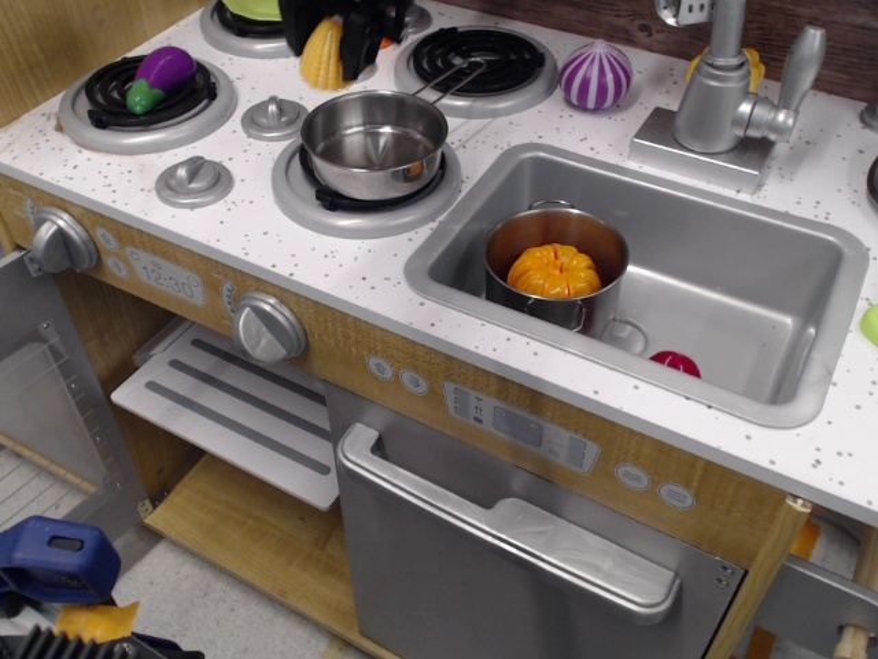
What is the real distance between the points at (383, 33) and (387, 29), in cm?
0.5
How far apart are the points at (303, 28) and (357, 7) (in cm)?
4.8
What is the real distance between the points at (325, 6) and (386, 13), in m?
0.038
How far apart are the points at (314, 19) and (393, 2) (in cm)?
8.1
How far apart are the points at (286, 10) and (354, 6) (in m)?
0.045
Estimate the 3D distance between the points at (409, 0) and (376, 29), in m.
0.030
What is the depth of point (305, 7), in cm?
51.3
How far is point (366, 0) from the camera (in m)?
0.479
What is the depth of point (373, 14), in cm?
47.8
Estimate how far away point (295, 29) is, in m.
0.510
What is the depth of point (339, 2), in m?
0.487
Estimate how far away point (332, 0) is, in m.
0.488
